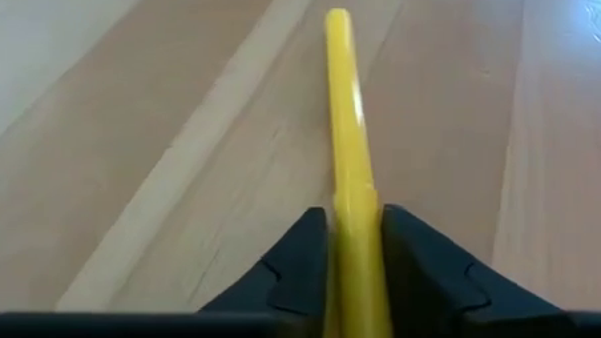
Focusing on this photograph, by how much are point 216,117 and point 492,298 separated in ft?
0.252

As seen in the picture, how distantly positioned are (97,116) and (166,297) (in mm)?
51

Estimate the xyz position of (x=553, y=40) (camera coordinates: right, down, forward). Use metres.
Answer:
(0.079, -0.040, 0.131)

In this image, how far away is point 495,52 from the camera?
12.7 cm

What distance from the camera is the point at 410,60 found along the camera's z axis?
0.407ft

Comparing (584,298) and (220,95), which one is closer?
(584,298)

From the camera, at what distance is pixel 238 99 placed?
4.50 inches

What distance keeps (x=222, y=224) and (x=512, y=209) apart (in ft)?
0.221

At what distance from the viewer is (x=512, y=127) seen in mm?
113

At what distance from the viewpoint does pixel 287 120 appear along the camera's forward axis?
0.365 feet

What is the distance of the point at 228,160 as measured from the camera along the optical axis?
10.5 cm

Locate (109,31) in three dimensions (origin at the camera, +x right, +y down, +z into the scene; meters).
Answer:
(-0.056, -0.040, 0.125)

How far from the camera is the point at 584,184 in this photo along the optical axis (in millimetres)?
104

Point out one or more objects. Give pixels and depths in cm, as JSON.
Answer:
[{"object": "worktop", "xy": [80, 113], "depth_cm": 11.0}]

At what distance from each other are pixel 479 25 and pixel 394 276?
3.59 inches

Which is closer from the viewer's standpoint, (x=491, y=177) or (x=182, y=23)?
(x=491, y=177)

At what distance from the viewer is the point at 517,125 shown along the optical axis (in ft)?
0.371

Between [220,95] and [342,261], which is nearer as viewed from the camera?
[342,261]
